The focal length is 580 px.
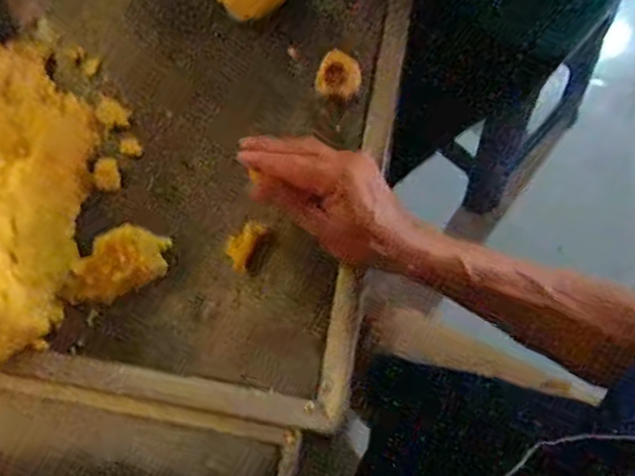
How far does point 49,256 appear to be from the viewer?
493 mm

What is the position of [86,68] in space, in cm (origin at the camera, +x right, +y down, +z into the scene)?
(-23.3, -17.2, 58.7)

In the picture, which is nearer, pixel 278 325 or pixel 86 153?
pixel 278 325

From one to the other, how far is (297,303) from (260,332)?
3.9 centimetres

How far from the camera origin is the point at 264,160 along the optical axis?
1.493ft

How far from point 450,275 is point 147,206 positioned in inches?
10.92

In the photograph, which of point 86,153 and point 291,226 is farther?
point 86,153

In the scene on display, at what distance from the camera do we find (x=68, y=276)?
1.614ft

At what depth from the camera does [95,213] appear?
534 mm

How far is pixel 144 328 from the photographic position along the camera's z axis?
498 millimetres

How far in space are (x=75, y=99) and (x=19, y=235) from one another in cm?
16.5

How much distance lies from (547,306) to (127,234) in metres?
0.350

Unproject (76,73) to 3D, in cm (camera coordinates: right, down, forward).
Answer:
(-24.2, -16.5, 58.3)

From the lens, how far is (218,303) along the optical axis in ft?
1.635

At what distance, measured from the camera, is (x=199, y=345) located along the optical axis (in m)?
0.487

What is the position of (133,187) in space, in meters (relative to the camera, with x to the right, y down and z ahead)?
(-0.172, -0.048, 0.543)

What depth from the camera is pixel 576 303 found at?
456 millimetres

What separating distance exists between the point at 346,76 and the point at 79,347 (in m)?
0.331

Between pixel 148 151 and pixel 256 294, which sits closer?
pixel 256 294

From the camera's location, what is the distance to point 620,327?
1.446ft

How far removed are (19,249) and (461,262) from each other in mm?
354
